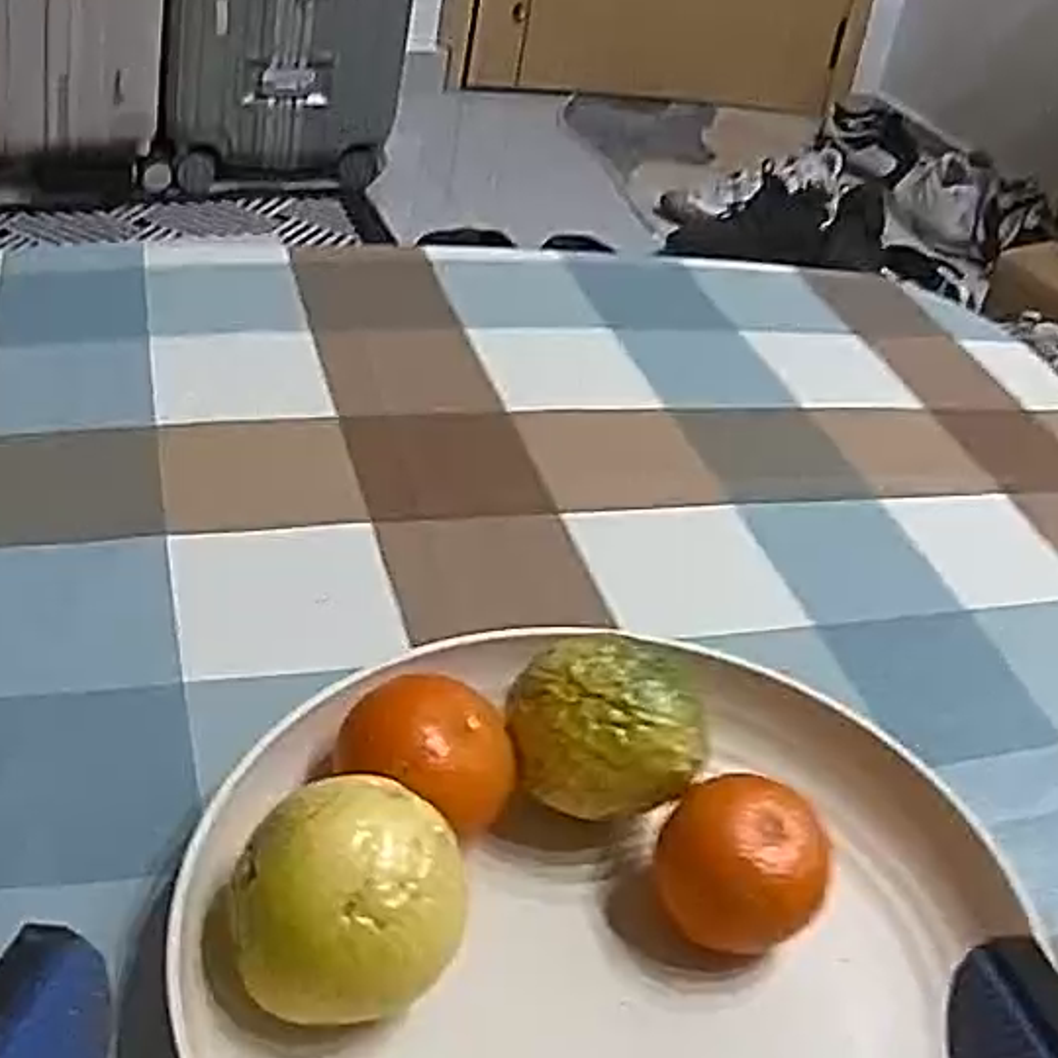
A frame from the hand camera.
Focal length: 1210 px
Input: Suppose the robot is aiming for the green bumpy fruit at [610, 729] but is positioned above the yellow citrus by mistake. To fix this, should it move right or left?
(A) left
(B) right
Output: (B) right
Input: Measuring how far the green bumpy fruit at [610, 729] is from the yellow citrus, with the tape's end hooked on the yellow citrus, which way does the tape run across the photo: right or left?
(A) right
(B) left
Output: (A) right
